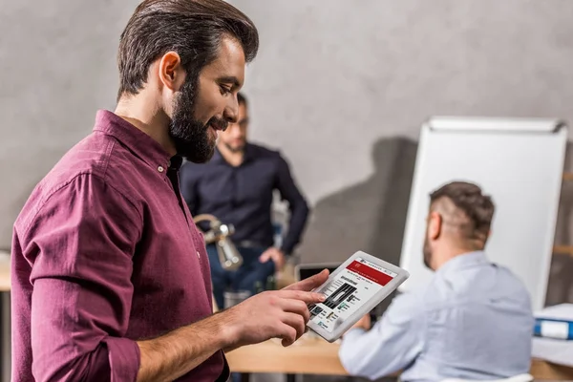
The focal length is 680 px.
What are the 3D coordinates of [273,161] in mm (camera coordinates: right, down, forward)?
(-64, -145, 3371)

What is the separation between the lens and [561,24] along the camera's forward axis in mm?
3549

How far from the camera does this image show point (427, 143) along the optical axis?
337 cm

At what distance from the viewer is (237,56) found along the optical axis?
1027 mm

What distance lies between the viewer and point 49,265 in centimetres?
81

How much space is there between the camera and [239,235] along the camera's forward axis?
333 centimetres

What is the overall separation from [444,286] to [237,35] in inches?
49.5

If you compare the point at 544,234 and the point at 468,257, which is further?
the point at 544,234

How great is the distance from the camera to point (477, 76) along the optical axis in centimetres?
361

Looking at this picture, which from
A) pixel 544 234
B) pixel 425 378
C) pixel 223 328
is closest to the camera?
pixel 223 328

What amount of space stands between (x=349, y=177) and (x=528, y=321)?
174 centimetres

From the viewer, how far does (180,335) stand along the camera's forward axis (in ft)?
2.91

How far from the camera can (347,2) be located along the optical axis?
11.8 ft

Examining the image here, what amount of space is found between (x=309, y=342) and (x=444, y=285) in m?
0.58

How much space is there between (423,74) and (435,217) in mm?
1648

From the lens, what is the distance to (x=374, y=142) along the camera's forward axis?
3.67m

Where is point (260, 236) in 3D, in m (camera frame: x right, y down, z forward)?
(-0.13, 0.22, 3.35)

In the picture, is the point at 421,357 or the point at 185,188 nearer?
the point at 421,357

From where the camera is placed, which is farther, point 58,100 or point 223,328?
point 58,100

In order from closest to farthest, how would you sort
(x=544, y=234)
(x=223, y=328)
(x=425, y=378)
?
(x=223, y=328)
(x=425, y=378)
(x=544, y=234)

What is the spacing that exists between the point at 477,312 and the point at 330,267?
1.59ft

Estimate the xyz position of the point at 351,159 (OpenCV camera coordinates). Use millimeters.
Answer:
(355, -168, 3682)

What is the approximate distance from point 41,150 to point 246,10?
1351 mm
